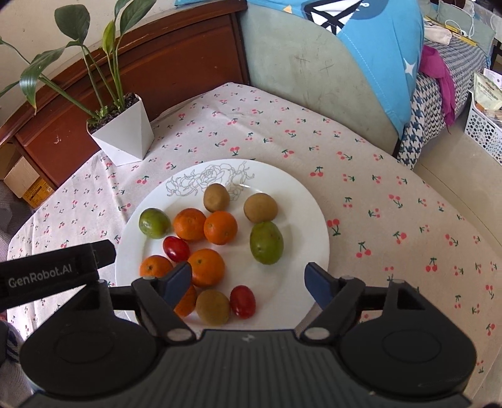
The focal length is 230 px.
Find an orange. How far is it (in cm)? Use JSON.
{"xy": [206, 262], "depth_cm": 17.6}
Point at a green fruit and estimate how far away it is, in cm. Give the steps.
Location: (265, 240)
Endpoints: (262, 222), (271, 264)
Apparent size = sqrt((271 - 262)^2 + (264 - 222)^2) = 43 px
Real size ≈ 3.5 cm
Depth = focal length * real size / apparent size = 230 * 3.5 / 43 = 18.7 cm
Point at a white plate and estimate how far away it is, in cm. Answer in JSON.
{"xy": [278, 287], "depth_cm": 17.6}
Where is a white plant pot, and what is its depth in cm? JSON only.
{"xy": [126, 138], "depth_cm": 28.2}
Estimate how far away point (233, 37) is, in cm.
35.0
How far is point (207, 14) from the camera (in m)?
0.281
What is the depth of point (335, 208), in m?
0.214
